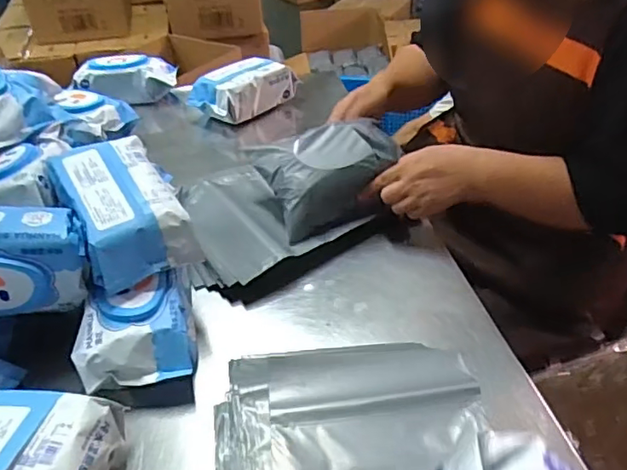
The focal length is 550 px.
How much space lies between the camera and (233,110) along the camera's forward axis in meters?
0.951

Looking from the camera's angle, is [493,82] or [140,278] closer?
[140,278]

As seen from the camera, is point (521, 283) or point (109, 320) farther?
point (521, 283)

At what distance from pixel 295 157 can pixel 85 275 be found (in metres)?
0.283

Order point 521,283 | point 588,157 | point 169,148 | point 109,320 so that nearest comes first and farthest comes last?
point 109,320
point 588,157
point 521,283
point 169,148

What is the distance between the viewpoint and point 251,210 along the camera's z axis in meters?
0.744

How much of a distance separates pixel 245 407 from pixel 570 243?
1.641 feet

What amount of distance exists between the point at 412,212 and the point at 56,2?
1737mm

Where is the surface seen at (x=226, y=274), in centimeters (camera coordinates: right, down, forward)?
(-10.5, 4.8, 67.0)

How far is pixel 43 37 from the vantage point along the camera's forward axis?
1.921 metres

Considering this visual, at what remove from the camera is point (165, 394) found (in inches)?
22.28

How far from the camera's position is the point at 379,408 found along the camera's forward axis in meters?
0.465

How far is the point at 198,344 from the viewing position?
2.005 ft

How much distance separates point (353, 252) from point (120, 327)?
0.310m

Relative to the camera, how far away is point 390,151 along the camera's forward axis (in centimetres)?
70.7

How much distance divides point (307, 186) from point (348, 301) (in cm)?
15.2

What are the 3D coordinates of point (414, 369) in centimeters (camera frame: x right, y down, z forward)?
(8.9, 11.9, 48.6)

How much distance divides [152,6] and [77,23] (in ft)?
1.185

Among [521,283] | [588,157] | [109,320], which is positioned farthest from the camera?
[521,283]

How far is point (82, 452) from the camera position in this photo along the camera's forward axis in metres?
0.445

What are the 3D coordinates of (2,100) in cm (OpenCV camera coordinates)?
(-37.3, -16.1, 68.1)

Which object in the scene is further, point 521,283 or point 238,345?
point 521,283

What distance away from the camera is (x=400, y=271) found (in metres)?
0.680
